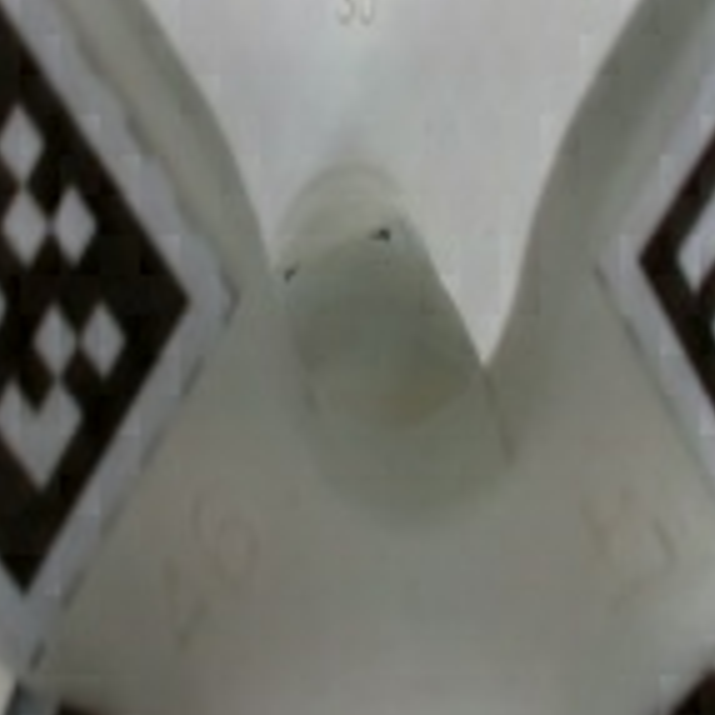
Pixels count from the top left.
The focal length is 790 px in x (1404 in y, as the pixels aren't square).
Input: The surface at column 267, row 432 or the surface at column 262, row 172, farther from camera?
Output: The surface at column 262, row 172
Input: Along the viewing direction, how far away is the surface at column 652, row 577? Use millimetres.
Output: 69 mm
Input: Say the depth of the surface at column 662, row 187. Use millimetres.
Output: 61 mm
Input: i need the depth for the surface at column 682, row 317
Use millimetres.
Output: 63 mm
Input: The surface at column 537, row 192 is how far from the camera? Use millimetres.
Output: 181 mm
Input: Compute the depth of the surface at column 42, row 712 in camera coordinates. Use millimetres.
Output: 70 mm
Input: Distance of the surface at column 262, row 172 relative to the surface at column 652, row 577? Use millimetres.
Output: 124 mm
